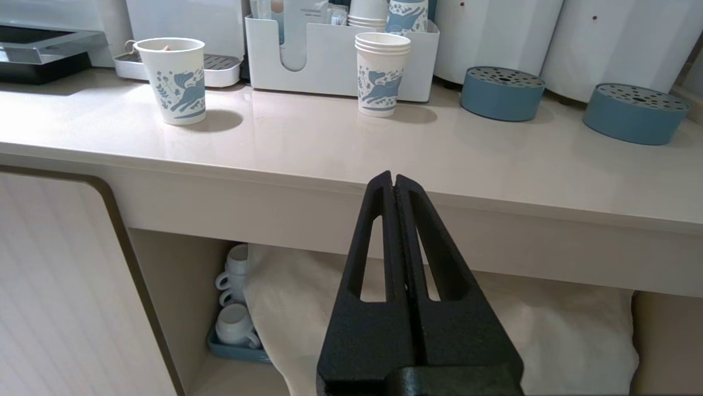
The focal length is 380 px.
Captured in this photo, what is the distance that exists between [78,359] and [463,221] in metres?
0.663

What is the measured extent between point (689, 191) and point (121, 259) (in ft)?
2.211

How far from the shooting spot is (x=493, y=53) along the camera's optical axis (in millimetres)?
610

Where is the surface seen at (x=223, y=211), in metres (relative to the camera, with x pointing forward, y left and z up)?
(0.428, 0.143, -0.014)

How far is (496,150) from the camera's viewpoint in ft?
1.540

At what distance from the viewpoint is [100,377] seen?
0.654 meters

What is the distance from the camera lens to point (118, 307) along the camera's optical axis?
0.535m

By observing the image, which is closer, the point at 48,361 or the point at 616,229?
the point at 616,229

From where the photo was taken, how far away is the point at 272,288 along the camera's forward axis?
68.6 centimetres

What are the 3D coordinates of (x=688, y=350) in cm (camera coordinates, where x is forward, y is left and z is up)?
(55.9, -51.4, -23.3)

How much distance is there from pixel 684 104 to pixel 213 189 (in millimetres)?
633

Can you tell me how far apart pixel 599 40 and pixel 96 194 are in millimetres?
715

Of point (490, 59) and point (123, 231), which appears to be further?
point (490, 59)

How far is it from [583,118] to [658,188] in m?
0.197

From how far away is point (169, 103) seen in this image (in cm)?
45.3

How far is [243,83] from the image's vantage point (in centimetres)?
61.8

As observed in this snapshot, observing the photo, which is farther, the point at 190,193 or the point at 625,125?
the point at 625,125

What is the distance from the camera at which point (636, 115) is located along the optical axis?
19.70 inches

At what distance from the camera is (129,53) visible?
24.89 inches

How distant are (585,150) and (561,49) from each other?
0.748 feet

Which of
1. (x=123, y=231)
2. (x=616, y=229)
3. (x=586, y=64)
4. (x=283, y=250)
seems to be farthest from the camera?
(x=283, y=250)

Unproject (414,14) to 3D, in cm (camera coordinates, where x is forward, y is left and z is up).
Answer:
(53.3, -8.9, 25.8)

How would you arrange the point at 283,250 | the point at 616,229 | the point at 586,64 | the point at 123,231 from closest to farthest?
the point at 616,229, the point at 123,231, the point at 586,64, the point at 283,250
